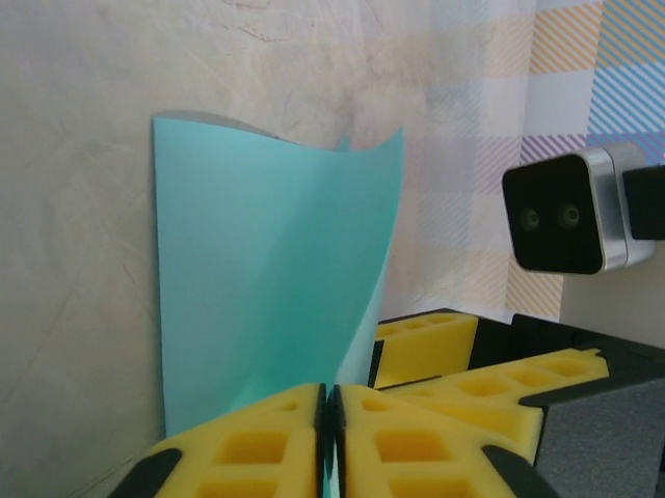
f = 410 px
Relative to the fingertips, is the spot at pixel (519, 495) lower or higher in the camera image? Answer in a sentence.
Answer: The spot at pixel (519, 495) is lower in the camera image.
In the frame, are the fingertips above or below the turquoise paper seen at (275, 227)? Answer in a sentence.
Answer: In the frame, the fingertips are below the turquoise paper seen at (275, 227).
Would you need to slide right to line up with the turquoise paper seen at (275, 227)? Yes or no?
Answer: No
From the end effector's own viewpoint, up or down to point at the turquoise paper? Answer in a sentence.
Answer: Go up to aim at the turquoise paper.
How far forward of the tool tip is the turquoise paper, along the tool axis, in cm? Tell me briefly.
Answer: 2.8 cm or so.
